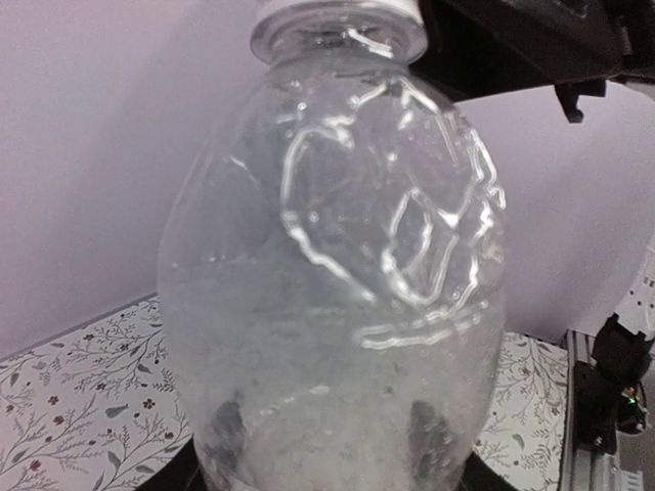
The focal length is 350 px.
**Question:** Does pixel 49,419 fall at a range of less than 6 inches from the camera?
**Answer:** no

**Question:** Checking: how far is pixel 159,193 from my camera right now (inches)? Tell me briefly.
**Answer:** Its depth is about 23.6 inches.

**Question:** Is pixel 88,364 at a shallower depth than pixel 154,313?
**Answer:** yes

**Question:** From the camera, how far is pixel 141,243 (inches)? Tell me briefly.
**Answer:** I'd estimate 23.4 inches.

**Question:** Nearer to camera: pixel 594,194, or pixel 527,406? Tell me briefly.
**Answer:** The nearer one is pixel 527,406.

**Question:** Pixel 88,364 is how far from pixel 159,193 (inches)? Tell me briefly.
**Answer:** They're about 13.1 inches apart.

